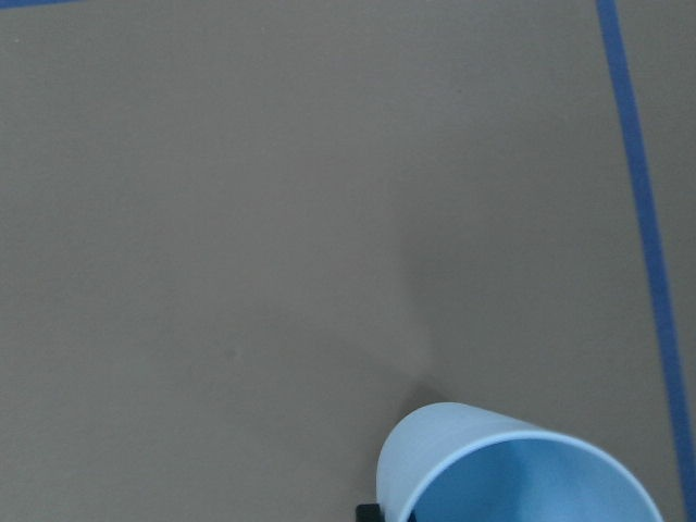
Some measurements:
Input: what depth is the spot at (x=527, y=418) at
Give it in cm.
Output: 22.8 centimeters
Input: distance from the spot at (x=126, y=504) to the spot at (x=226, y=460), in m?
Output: 0.043 meters
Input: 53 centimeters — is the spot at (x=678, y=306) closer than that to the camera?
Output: yes
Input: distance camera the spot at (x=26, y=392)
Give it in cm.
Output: 20.4 centimeters
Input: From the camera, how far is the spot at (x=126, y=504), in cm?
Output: 20.7 centimeters
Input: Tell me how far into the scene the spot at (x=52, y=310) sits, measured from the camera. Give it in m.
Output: 0.206 meters
